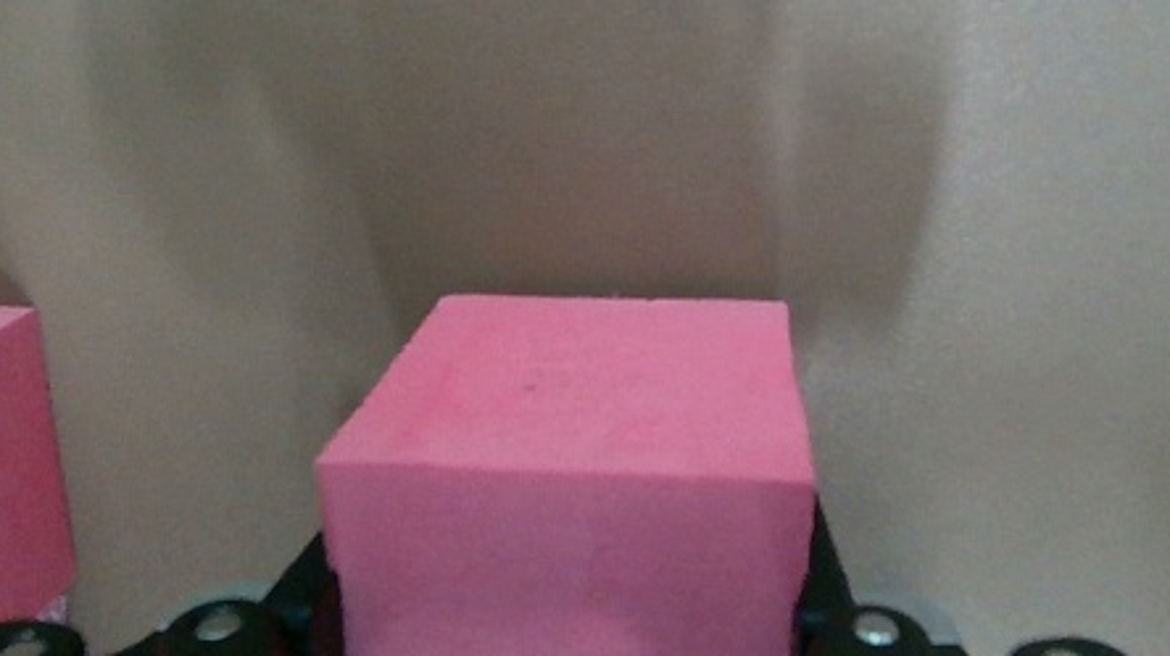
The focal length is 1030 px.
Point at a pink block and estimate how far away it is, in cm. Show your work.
Location: (567, 491)
Edges: (330, 549), (807, 549)
Size in the image = 807 − 330 = 477 px
Real size ≈ 5.7 cm
Distance from the camera = focal length × real size ÷ size in the image = 1030 × 5.7 ÷ 477 = 12.3 cm
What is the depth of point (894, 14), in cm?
16.6
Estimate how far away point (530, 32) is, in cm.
17.3
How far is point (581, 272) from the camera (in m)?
0.182
